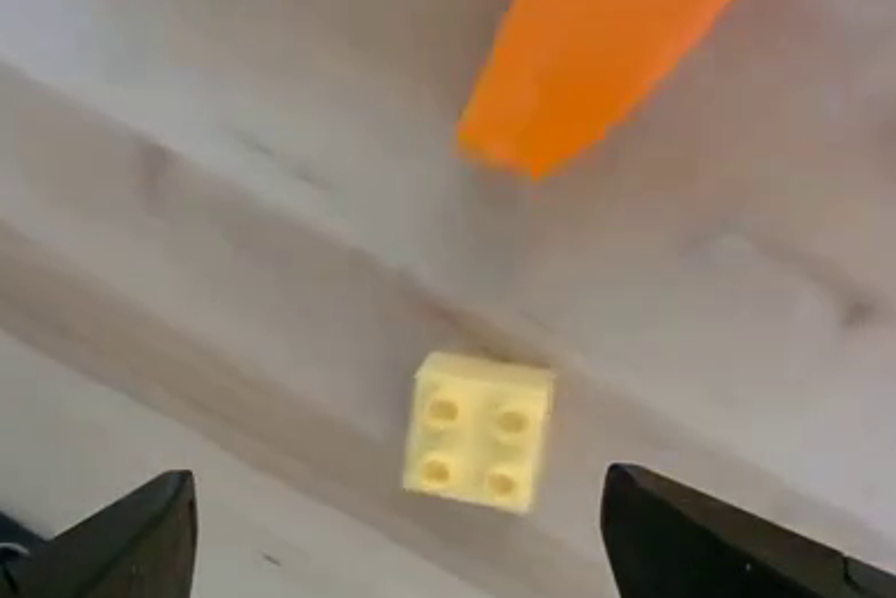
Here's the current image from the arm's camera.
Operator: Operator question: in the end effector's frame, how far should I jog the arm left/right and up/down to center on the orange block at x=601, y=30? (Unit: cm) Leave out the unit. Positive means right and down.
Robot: [3.7, -6.9]
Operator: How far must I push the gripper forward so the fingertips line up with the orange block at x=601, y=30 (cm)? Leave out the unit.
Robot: 5.6
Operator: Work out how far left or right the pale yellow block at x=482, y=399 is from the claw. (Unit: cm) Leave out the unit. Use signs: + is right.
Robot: 2.2
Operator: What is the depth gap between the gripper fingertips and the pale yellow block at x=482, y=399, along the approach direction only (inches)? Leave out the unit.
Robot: 2.7
